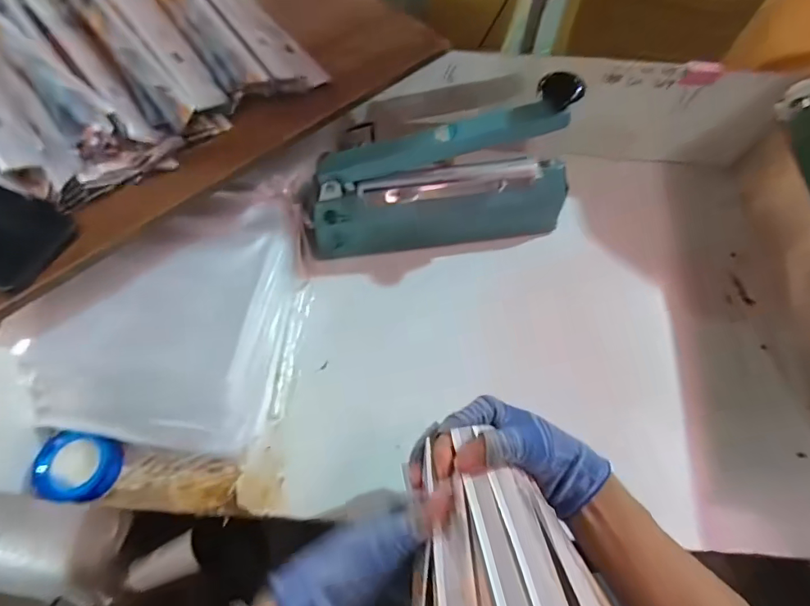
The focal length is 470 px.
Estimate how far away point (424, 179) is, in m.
0.48
